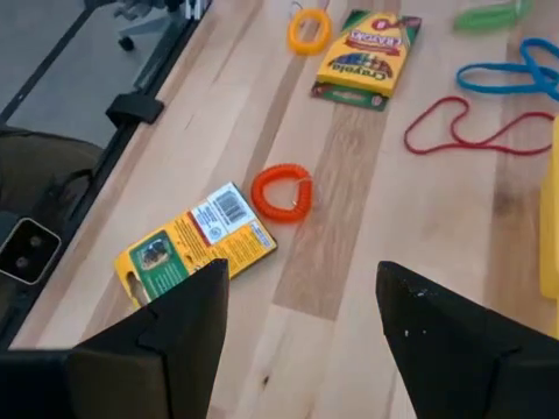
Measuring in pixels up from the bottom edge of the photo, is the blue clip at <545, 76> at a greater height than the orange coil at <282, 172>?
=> Yes.
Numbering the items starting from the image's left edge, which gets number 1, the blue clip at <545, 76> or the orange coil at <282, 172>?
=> The orange coil.
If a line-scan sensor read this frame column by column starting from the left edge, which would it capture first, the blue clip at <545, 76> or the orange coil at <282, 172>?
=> The orange coil.
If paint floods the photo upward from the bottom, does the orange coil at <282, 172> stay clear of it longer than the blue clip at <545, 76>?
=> No.
